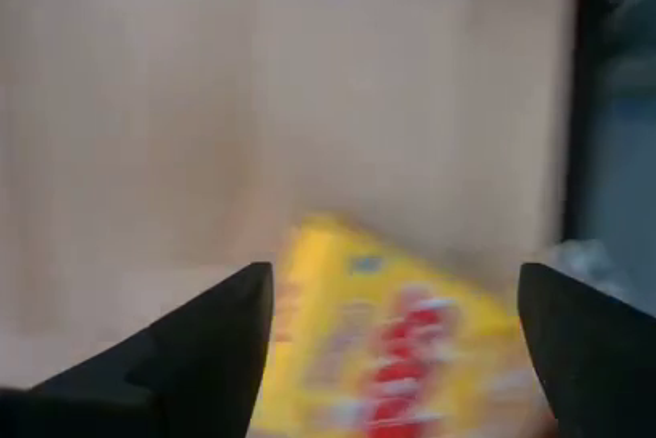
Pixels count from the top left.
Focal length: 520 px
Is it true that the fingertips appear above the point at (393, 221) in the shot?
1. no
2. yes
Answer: 1
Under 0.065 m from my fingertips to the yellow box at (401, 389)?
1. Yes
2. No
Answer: 2
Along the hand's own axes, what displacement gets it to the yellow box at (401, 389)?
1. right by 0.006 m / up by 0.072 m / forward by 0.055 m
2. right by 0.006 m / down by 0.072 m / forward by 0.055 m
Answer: 2
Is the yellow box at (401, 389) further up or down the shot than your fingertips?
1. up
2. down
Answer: 2
